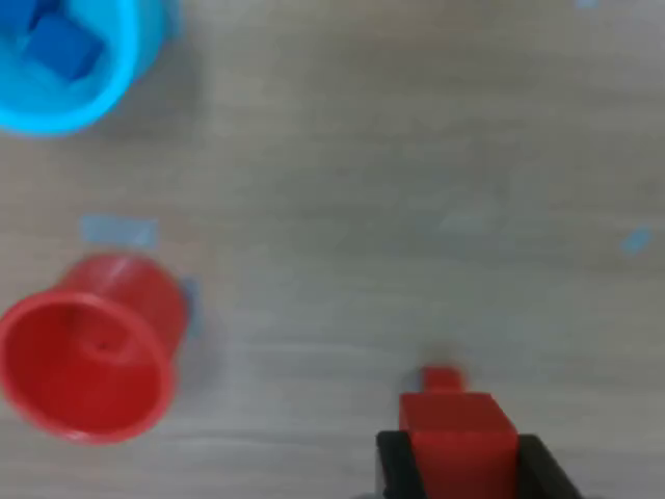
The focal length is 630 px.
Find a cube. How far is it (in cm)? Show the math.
Position in the image: (68, 49)
Edges: (51, 69), (77, 24)
Apparent size = √((77 − 51)² + (69 − 24)²) = 52 px
True size ≈ 2.6 cm
Depth = focal length × true size / apparent size = 630 × 2.6 / 52 = 31.5 cm
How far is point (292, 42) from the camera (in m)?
0.34
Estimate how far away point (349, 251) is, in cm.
38.1
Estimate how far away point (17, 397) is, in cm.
33.8
